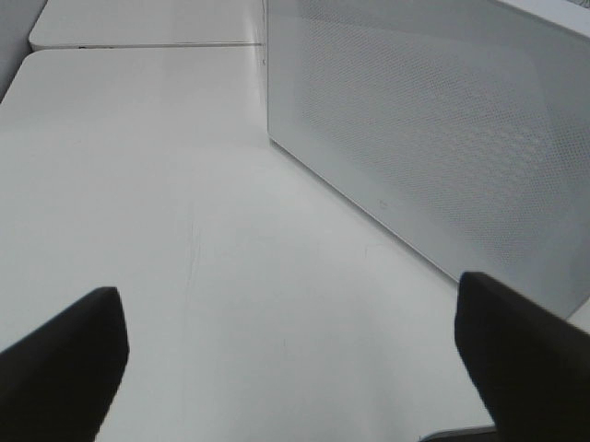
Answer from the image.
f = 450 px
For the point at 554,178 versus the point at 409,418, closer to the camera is the point at 554,178.
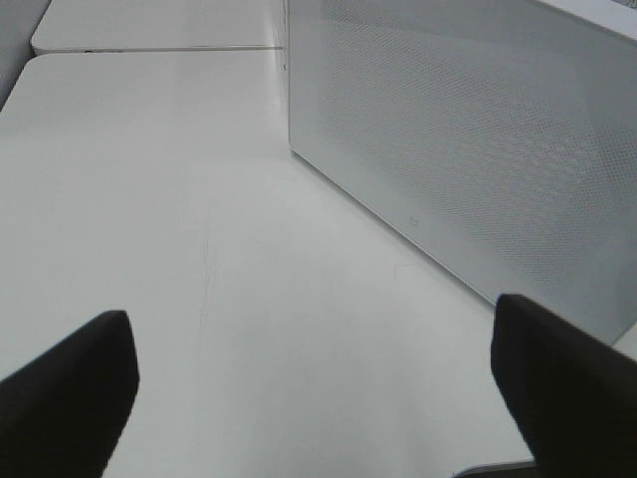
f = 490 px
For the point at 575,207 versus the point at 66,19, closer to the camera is the point at 575,207.
